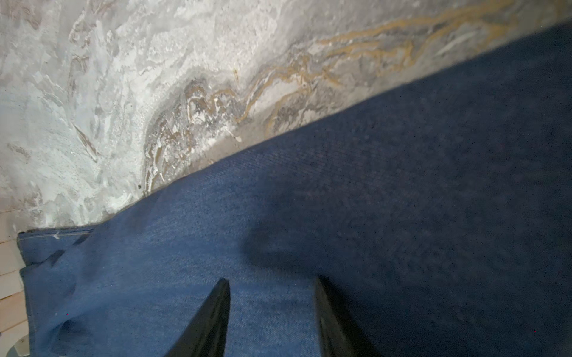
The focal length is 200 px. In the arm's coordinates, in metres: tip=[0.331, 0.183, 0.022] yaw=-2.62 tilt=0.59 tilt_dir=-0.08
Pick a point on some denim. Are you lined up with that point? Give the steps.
Denim: pixel (326, 202)
Spot straight below the gripper: (281, 282)
Offset right in the picture ≈ 0.020 m
Offset up in the picture ≈ 0.041 m
Picture right, in the arm's axes = (cos(yaw), sin(yaw)) = (cos(-2.62), sin(-2.62)) = (-0.867, -0.498)
Picture up, in the arm's axes = (-sin(yaw), cos(yaw)) = (0.498, -0.867)
Move = offset right * picture right + offset up * picture up = 0.020 * (-0.867, -0.498) + 0.041 * (0.498, -0.867) = (0.003, -0.046) m
Target = tip + move = (0.331, 0.183) + (0.003, -0.046) = (0.334, 0.137) m
Length of the move = sqrt(0.003^2 + (-0.046)^2) = 0.046 m
Lined up (within 0.02 m)? 0.046 >= 0.02, so no
